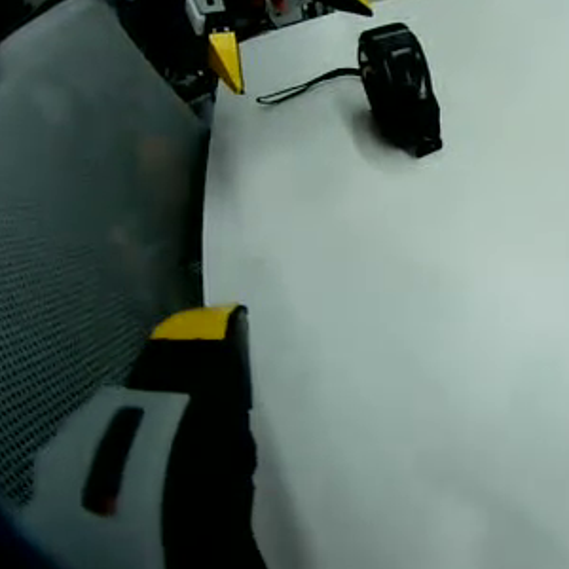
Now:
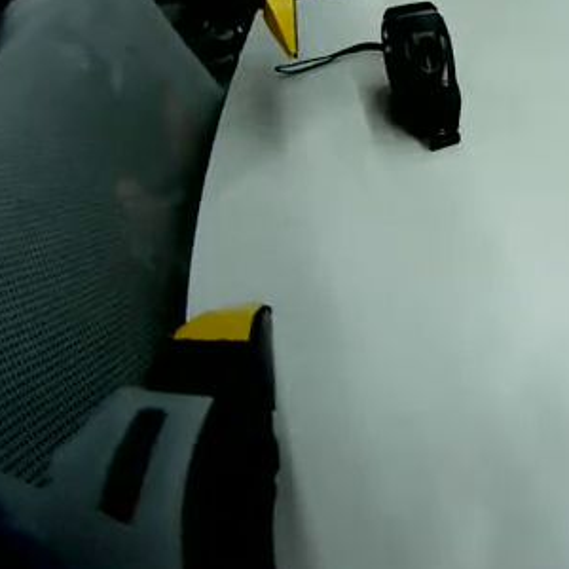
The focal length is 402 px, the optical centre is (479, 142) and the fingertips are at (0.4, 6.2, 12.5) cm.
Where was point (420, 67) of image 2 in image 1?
[400, 82]
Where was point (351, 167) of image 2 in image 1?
[343, 181]
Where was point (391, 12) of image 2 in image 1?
[367, 34]
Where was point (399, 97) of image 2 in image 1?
[379, 114]
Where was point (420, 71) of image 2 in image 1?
[400, 85]
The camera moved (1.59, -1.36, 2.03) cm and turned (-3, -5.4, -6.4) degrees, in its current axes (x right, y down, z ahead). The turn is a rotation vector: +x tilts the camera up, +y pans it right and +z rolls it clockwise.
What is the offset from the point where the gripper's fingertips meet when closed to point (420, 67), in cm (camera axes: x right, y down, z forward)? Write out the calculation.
Same point in image 1: (400, 82)
Lens distortion: small
Corrected for the turn = (400, 82) rotated by (3, 5.4, 6.4) degrees = (446, 55)
Disparity in x = 446 - 420 = 26 px
Pixels from centre = 446 - 479 = -33 px
Depth = (focal length * move right - pixels from centre * move ahead) / disparity = (402 * 1.59 - (-33) * 2.03) / 26 = (639.18 - (-66.99)) / 26 = 706.17 / 26 = 27.2 cm
Right of the camera ~ -4.1 cm
Down from the camera ~ -5.2 cm
From the fingertips = (right, down, depth) - fingertips = (-4.1, -5.2, 27.2) - (0.4, 6.2, 12.5) = (-4.5, -11.4, 14.7) cm
Between the fingers? no
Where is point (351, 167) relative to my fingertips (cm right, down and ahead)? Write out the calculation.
Same point in image 1: (343, 181)
Lens distortion: small
Corrected for the turn = (343, 181) rotated by (3, 5.4, 6.4) degrees = (382, 146)
Disparity in x = 382 - 351 = 31 px
Pixels from centre = 382 - 479 = -97 px
Depth = (focal length * move right - pixels from centre * move ahead) / disparity = (402 * 1.59 - (-97) * 2.03) / 31 = (639.18 - (-196.91)) / 31 = 836.09 / 31 = 27.0 cm
Right of the camera ~ -8.9 cm
Down from the camera ~ 1.8 cm
From the fingertips = (right, down, depth) - fingertips = (-8.9, 1.8, 27.0) - (0.4, 6.2, 12.5) = (-9.3, -4.4, 14.5) cm
Between the fingers? no
